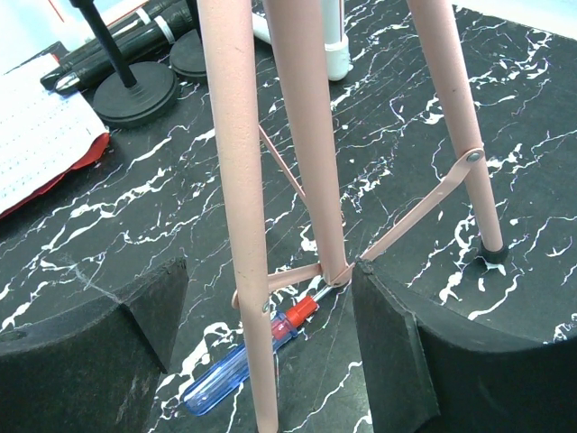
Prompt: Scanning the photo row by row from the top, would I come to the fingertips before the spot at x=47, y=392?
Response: yes

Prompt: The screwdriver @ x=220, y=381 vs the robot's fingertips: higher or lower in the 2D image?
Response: lower

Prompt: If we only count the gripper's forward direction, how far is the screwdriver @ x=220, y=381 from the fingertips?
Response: about 9 millimetres

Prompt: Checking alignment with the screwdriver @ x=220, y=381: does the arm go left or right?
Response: left

